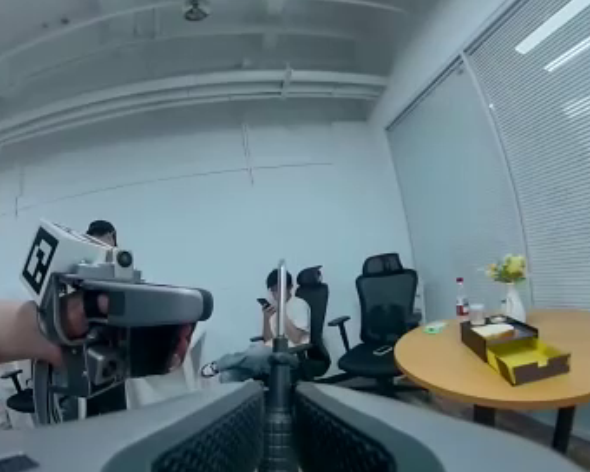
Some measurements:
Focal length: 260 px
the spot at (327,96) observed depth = 7.7ft
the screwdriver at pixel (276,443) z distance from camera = 0.3ft
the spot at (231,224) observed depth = 7.5ft
